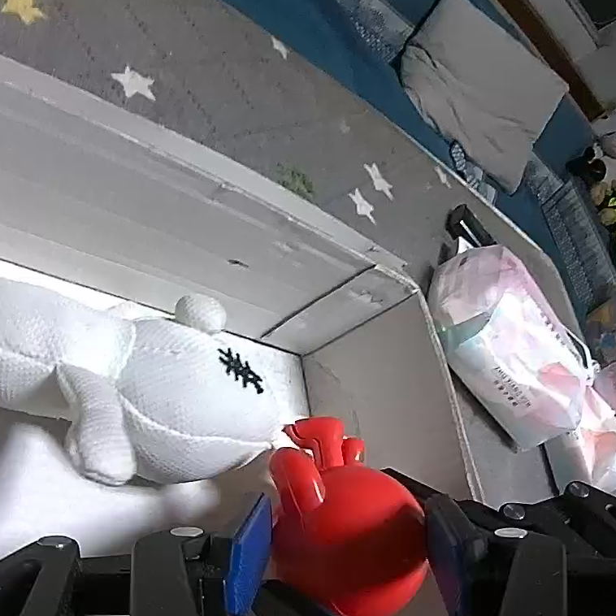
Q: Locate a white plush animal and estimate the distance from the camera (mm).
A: (x=36, y=350), 141 millimetres
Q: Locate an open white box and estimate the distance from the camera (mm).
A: (x=19, y=171), 149 millimetres
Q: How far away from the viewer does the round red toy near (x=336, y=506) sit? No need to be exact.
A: 155 millimetres
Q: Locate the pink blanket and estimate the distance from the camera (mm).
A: I can't see the pink blanket here.
